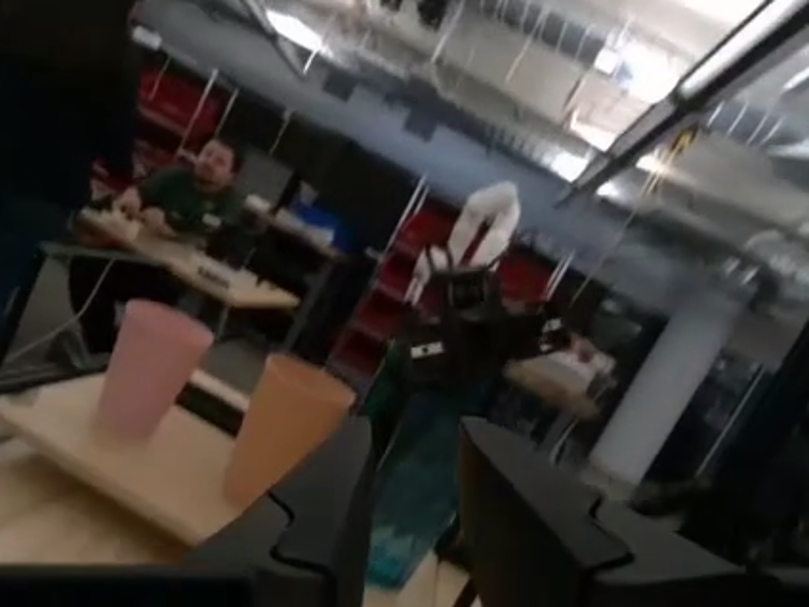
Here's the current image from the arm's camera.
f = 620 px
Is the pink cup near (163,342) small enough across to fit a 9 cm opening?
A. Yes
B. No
A
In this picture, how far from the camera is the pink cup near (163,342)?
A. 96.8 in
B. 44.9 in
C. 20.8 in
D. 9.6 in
C
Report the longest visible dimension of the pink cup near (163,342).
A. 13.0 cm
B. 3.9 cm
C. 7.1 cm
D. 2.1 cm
A
